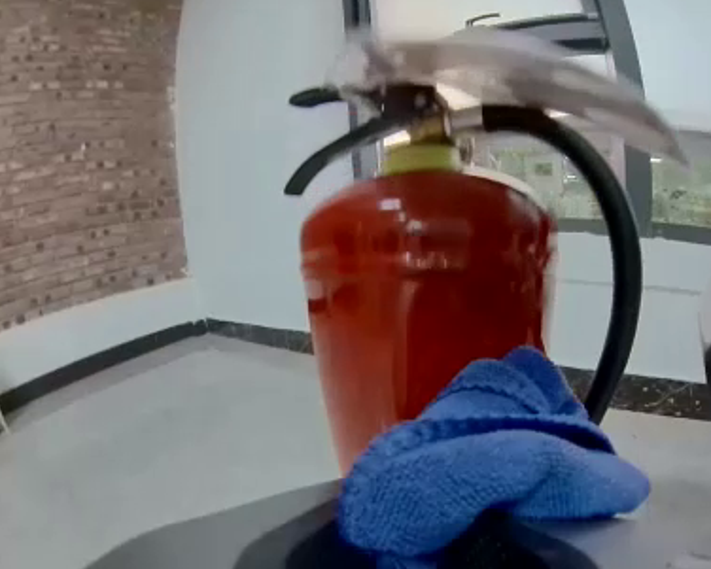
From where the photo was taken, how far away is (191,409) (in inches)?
30.17

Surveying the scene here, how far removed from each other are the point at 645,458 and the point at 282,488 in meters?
0.69

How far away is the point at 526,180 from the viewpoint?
0.83m

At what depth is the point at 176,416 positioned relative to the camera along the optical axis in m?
0.73

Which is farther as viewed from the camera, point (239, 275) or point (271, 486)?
point (239, 275)

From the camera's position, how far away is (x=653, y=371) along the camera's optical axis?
399mm

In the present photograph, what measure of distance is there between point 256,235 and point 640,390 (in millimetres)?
1351

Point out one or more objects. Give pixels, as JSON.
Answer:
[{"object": "cloth", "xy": [481, 452]}]

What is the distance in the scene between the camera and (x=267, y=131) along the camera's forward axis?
1058mm

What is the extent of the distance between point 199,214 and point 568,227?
65.71 inches

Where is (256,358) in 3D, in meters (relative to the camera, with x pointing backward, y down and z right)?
(-1.126, 0.288, -0.408)

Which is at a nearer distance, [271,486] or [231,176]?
[271,486]

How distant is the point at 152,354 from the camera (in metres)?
1.39

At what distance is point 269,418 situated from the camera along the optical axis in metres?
0.67

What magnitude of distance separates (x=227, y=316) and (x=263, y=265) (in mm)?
476

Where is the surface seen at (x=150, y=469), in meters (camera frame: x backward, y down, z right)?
(-0.503, 0.386, -0.481)

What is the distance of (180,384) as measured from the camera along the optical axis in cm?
95.3

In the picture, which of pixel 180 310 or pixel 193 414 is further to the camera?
pixel 180 310
